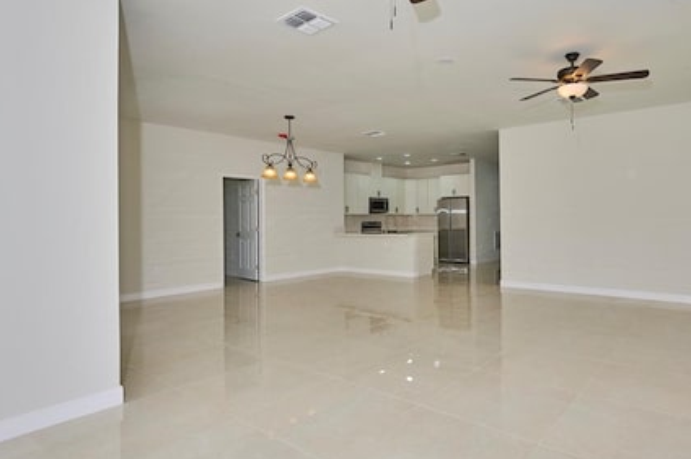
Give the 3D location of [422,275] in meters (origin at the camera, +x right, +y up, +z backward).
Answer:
(1.62, -0.93, -9.04)

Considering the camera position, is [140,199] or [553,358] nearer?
[553,358]

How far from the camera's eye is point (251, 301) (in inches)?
274

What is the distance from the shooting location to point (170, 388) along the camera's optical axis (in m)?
3.51

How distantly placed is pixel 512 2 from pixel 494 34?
0.56 m

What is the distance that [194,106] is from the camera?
251 inches

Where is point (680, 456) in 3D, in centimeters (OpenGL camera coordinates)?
(170, -115, -211)

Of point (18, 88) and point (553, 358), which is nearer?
point (18, 88)

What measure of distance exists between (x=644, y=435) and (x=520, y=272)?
506 centimetres

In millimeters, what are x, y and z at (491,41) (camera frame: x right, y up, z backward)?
(1270, 1630, -3691)

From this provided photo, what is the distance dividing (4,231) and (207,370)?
1749 mm

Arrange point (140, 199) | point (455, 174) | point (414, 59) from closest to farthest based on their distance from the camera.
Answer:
point (414, 59)
point (140, 199)
point (455, 174)

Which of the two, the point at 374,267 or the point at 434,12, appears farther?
the point at 374,267

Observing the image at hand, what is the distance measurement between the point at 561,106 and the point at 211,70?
4.40 meters

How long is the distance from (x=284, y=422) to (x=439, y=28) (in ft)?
10.1

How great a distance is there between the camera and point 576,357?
145 inches

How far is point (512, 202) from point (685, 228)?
2522mm

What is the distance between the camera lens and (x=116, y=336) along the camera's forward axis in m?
3.18

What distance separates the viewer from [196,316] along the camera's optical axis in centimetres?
605

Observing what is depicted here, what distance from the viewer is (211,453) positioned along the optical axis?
99.3 inches

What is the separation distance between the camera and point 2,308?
9.17 feet

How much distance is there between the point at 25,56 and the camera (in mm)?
2833

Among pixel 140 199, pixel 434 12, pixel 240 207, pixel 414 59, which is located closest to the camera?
pixel 434 12
